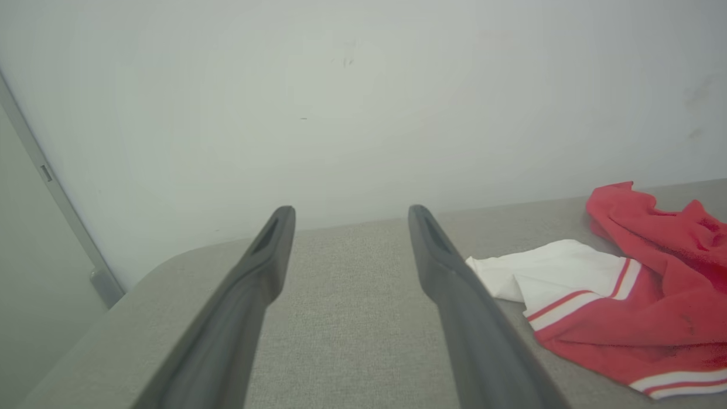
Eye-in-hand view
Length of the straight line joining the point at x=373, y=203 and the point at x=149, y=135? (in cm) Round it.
51 cm or so.
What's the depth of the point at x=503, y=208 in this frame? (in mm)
Around 455 mm.
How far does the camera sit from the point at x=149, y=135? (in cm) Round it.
59 cm.
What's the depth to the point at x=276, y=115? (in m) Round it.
Roughly 0.58 m from the viewpoint.
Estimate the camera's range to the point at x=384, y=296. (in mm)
Its depth is about 309 mm.
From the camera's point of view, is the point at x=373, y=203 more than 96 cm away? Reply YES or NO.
NO
